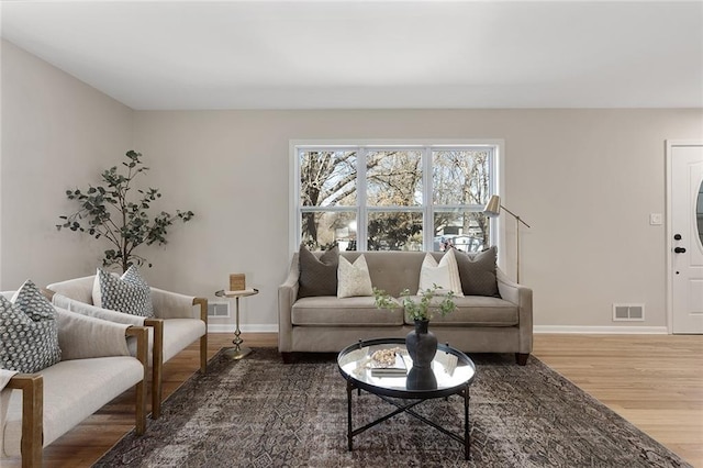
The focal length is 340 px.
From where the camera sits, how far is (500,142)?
3.83 meters

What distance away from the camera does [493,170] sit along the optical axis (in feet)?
12.8

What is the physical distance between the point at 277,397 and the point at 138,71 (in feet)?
9.53

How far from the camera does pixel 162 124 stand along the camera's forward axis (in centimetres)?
387

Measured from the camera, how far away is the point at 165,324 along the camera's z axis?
8.23ft

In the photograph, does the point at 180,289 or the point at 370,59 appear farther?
the point at 180,289

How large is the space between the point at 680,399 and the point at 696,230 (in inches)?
94.5

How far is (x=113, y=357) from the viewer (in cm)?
186

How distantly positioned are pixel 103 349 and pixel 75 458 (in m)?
0.51

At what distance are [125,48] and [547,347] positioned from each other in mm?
4436

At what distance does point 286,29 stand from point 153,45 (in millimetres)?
1040

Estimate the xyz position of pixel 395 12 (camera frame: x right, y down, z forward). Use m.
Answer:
(0.28, -1.38, 2.14)

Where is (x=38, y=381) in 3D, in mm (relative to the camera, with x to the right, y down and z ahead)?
(-1172, 554, 1286)

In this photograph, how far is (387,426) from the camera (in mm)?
1944

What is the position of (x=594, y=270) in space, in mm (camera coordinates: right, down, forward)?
(2685, 406, 3785)

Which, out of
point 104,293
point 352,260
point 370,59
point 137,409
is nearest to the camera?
point 137,409

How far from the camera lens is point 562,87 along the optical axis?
3.26m

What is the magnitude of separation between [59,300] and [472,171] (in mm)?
3847

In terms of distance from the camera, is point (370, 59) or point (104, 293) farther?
point (370, 59)

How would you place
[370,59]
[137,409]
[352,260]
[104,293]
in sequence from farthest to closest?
[352,260] > [370,59] > [104,293] > [137,409]

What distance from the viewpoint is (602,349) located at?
3.24m

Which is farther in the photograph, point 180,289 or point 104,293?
point 180,289

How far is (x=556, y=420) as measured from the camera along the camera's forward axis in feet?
6.70
